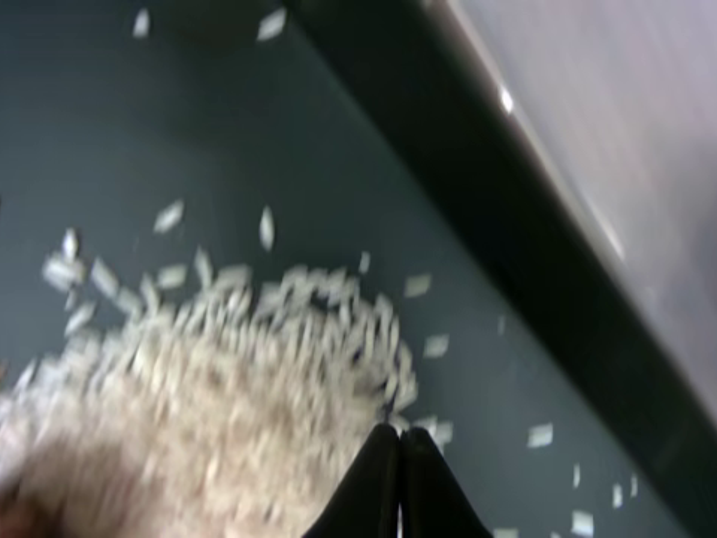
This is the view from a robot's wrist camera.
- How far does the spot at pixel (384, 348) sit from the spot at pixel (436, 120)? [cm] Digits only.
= 5.2
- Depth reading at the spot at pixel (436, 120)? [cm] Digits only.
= 10.3
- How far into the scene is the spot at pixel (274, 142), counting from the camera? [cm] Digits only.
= 10.3
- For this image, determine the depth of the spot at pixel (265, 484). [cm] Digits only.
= 11.2
